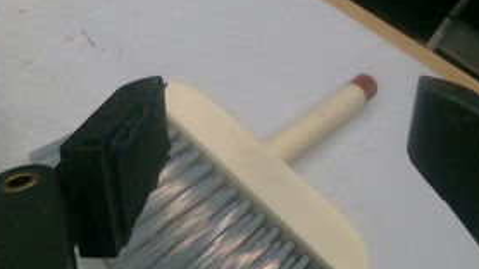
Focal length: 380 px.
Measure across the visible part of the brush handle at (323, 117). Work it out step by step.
Physical size ≈ 1.9 cm
Edges: (316, 107), (331, 130)
Size in the image = √((331 − 316)² + (130 − 107)²) = 27 px
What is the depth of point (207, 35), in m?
0.330
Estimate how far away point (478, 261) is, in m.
0.232
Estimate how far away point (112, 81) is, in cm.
25.1
